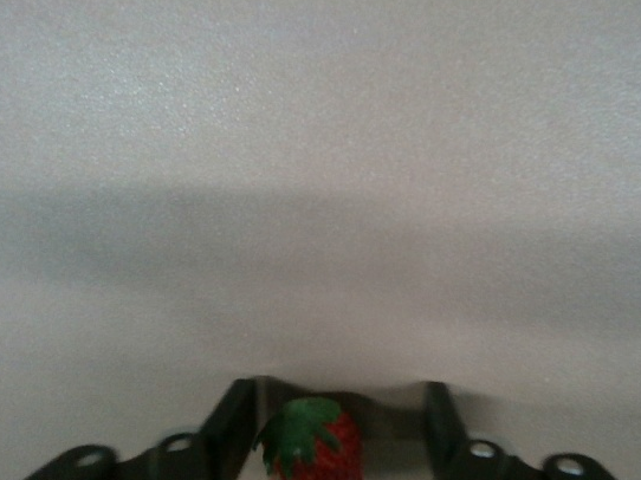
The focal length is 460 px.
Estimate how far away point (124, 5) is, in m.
0.138
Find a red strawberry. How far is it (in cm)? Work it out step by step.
Location: (310, 440)
Edge pixels: (267, 472), (358, 433)
Size in pixels = sqrt((358 - 267)**2 + (472 - 433)**2) = 99 px
Physical size ~ 2.8 cm
Depth = focal length * physical size / size in pixels = 460 * 2.8 / 99 = 13.0 cm
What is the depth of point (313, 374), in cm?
14.9
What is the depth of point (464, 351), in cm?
14.4
